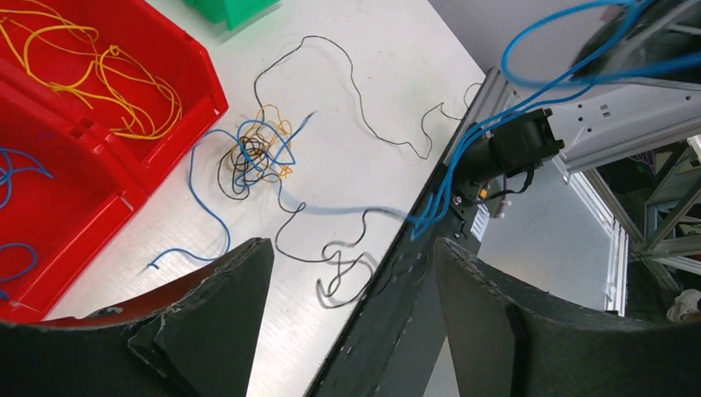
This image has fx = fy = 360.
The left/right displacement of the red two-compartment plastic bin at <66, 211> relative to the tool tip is 22.9cm left.
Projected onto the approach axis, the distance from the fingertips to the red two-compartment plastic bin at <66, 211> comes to 9.5cm.
